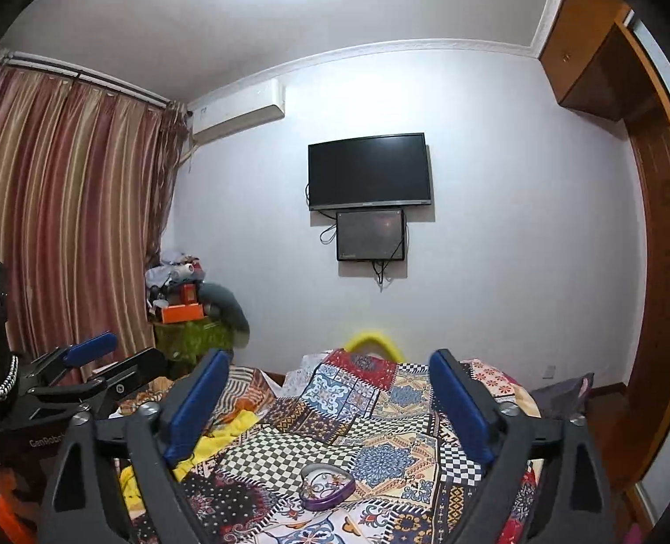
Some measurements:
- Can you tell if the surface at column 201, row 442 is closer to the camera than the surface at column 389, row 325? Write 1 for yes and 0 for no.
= 1
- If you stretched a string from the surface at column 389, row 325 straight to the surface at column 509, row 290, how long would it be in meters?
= 0.77
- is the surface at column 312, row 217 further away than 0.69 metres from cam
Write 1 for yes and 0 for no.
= 1
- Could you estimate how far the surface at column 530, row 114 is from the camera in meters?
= 1.20
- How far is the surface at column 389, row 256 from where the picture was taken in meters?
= 1.50
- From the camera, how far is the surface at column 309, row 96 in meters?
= 1.65
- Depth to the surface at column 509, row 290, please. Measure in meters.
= 1.35
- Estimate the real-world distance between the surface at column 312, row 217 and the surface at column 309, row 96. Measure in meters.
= 0.91
